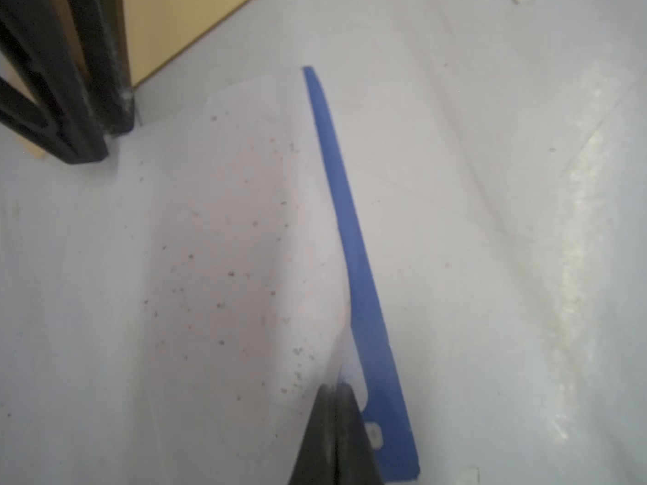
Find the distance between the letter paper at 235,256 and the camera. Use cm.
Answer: 10.8 centimeters
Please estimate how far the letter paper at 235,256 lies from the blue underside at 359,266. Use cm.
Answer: 4.3 centimeters
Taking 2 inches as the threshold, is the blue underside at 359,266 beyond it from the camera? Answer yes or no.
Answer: yes
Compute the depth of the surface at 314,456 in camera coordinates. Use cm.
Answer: 6.9 centimeters
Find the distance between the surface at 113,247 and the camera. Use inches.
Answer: 4.8 inches
